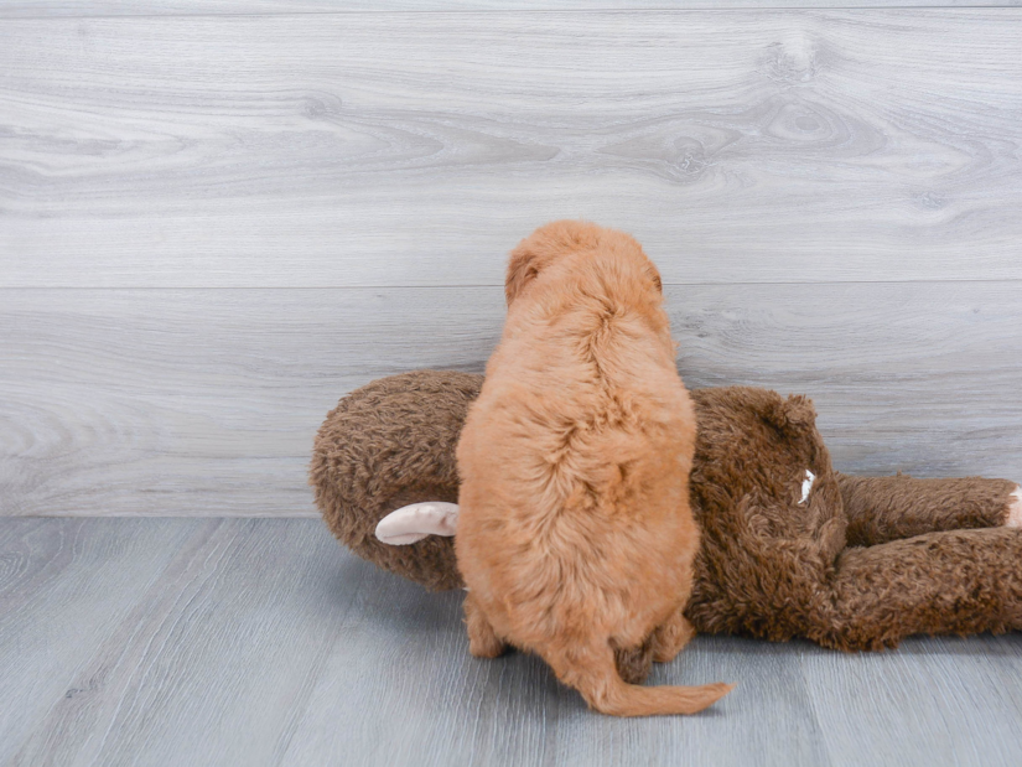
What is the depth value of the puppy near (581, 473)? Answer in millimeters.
Around 690 mm.
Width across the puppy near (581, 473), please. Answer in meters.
Just about 0.140 m.
